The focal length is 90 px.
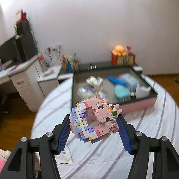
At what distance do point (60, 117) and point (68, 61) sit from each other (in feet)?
3.218

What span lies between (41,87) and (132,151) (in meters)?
1.331

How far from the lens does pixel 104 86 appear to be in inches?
15.38

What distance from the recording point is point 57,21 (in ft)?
3.264

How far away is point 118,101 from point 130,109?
63 mm

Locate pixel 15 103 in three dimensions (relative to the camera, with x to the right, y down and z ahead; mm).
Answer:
(-1574, 274, 1475)

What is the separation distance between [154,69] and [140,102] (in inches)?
71.97

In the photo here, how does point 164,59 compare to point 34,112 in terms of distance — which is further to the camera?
point 164,59

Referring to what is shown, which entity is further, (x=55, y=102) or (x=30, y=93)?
(x=30, y=93)

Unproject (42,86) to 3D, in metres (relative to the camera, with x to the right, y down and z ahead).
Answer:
(-0.649, -0.047, 1.176)

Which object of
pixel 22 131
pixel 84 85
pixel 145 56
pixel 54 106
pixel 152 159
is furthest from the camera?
pixel 145 56

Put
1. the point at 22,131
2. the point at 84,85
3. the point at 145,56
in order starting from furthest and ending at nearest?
the point at 145,56, the point at 22,131, the point at 84,85

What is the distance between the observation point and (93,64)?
136.3cm

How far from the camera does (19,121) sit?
1.114 meters

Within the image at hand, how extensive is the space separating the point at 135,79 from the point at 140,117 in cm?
17.1

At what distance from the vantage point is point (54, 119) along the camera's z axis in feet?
0.924

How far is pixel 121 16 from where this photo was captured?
0.988 metres

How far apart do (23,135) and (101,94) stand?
4.221 feet

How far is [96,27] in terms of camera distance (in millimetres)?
1100

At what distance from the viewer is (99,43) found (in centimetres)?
124.9

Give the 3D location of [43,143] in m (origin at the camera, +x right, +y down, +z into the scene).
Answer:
(-0.040, 0.045, 0.061)

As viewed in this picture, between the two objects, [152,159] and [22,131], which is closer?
[152,159]

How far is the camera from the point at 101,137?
0.087 m
